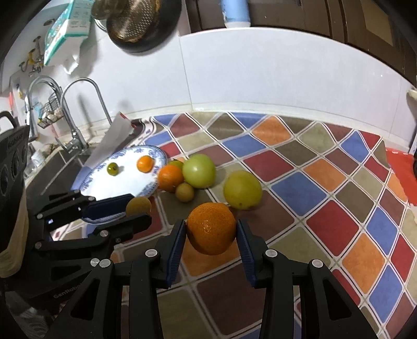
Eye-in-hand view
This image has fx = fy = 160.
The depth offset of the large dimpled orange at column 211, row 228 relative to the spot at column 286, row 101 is -0.21 m.
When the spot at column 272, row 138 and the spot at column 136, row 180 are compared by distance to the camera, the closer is the spot at column 136, row 180.
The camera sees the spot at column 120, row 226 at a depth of 0.11 m.
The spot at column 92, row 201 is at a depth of 0.13 m.
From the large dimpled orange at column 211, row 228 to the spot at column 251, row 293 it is 0.10 m.
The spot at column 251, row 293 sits 0.13 m from the camera.
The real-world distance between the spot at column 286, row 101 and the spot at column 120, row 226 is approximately 0.39 m.
